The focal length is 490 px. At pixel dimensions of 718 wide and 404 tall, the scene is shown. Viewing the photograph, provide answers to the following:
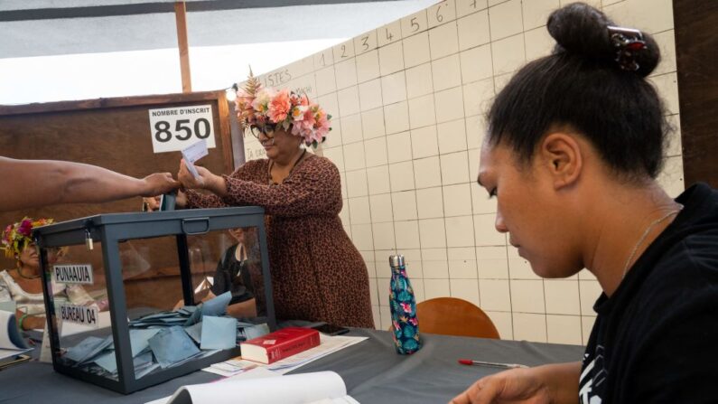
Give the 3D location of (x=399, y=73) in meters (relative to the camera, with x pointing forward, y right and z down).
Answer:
(3.11, 0.26, -0.82)

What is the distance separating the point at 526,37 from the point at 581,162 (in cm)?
214

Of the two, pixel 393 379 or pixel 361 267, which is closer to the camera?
pixel 393 379

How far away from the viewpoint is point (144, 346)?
1.26 metres

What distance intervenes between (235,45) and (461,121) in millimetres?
2494

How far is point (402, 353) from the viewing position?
1250 mm

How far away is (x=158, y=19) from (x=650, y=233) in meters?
3.94

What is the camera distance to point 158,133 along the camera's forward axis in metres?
2.71

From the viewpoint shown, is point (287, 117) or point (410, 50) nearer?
point (287, 117)

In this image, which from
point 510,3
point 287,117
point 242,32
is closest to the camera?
point 287,117

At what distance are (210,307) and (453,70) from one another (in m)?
2.03

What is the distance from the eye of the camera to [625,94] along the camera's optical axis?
2.14 feet

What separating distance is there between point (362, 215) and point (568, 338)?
1533 millimetres

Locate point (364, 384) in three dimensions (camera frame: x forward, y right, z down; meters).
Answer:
(1.08, 0.01, 0.41)

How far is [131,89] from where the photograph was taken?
428 cm

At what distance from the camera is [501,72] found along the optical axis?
262cm

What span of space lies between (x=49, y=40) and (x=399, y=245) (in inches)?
131

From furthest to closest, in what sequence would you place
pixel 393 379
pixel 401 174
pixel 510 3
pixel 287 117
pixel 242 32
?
pixel 242 32 → pixel 401 174 → pixel 510 3 → pixel 287 117 → pixel 393 379

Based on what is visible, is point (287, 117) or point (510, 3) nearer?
point (287, 117)

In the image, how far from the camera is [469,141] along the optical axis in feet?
9.19

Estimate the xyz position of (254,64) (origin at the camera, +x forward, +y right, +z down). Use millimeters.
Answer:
(4293, -926, -1214)

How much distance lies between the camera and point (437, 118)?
2936 mm

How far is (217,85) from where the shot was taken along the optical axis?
4344 millimetres
